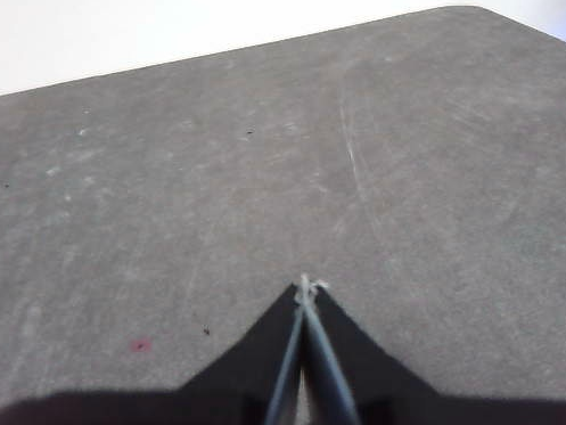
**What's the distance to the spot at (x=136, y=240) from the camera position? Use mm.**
375

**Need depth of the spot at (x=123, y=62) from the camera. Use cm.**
71.0

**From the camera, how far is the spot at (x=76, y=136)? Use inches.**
21.7

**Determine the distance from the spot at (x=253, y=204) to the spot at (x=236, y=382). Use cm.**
31.1

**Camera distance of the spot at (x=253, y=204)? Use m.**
0.392

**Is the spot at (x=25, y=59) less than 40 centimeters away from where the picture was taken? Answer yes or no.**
no

